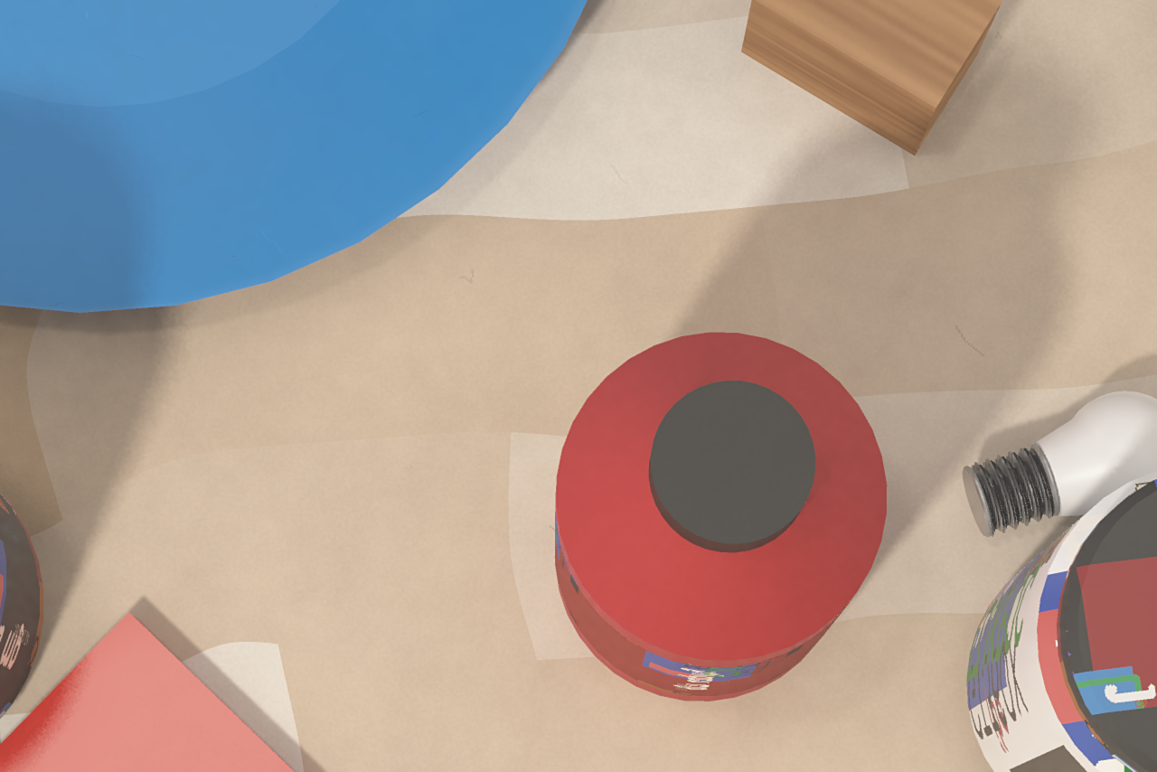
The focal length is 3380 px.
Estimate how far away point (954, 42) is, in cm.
72.8
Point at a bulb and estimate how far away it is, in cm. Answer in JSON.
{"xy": [1067, 465], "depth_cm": 73.1}
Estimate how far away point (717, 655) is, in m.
0.648
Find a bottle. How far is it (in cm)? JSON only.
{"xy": [715, 513], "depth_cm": 61.1}
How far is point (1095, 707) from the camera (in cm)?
61.2
